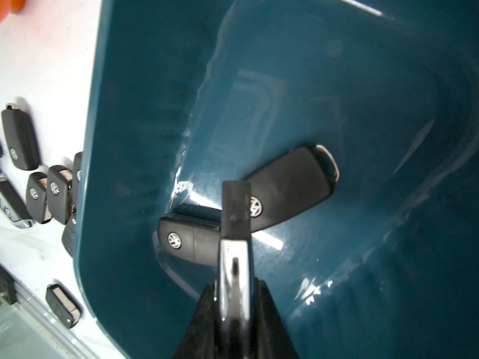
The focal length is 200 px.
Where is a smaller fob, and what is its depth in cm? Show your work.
Position in the image: (17, 122)
Edge pixels: (6, 140), (34, 133)
Size in pixels = √((34 − 6)² + (140 − 133)²) = 29 px
Physical size ≈ 3.3 cm
Distance = focal length × physical size ÷ size in pixels = 200 × 3.3 ÷ 29 = 22.8 cm
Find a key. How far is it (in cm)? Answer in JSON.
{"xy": [7, 198], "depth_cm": 28.0}
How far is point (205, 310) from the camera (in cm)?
6.8
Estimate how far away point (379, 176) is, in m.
0.109
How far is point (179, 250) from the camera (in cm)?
16.1
